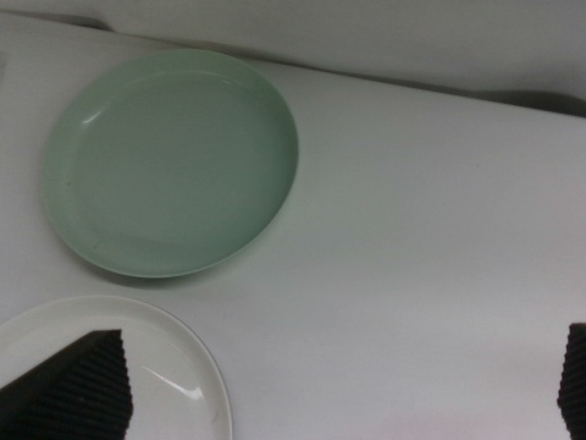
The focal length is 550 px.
- Not the length, the width: how wide is the mint green bowl located at (170, 161)?
- Around 0.200 m.
- quick check: the white bowl located at (166, 363) or the mint green bowl located at (170, 161) closer to cam?
- The white bowl.
